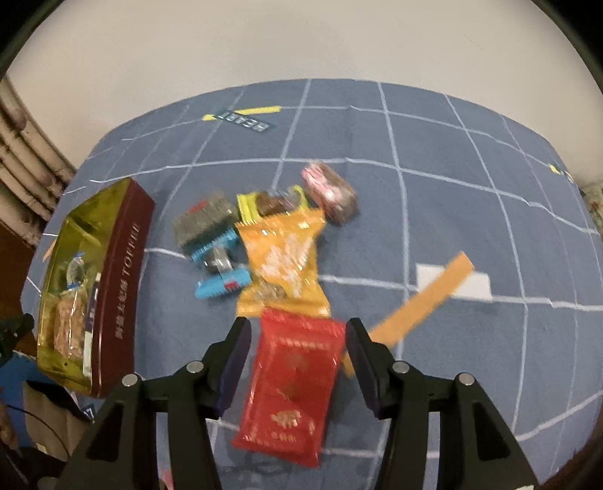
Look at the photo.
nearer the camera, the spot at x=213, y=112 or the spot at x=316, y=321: The spot at x=316, y=321
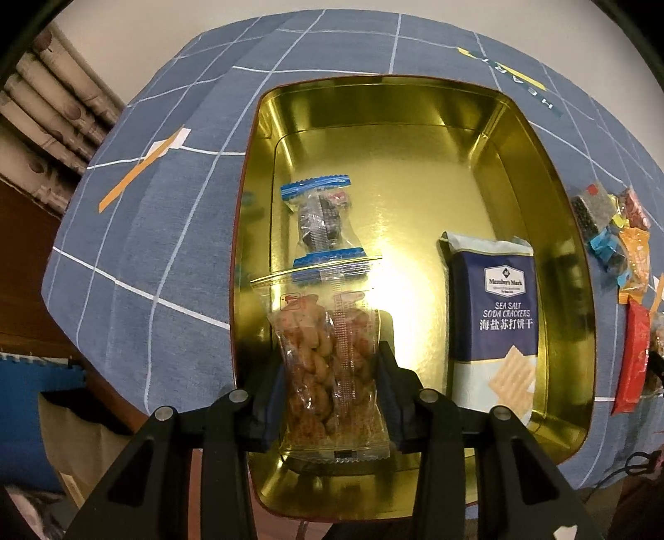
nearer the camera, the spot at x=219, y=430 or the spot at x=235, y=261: The spot at x=219, y=430
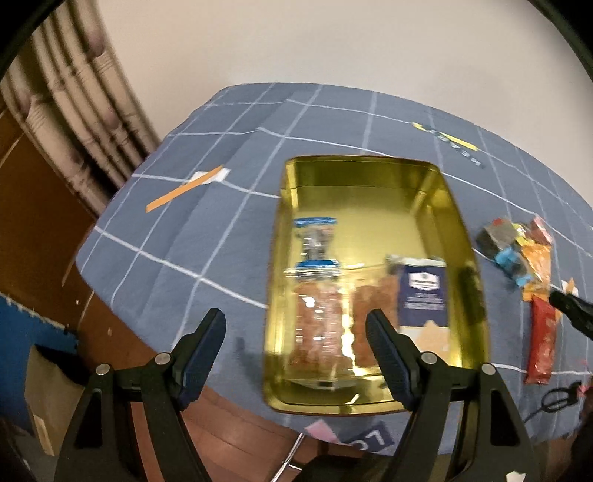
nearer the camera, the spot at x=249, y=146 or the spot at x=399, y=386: The spot at x=399, y=386
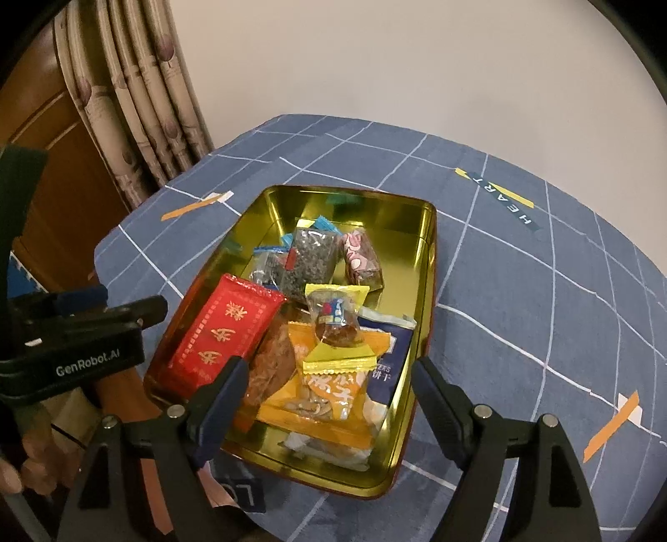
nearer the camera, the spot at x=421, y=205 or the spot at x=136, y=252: The spot at x=421, y=205
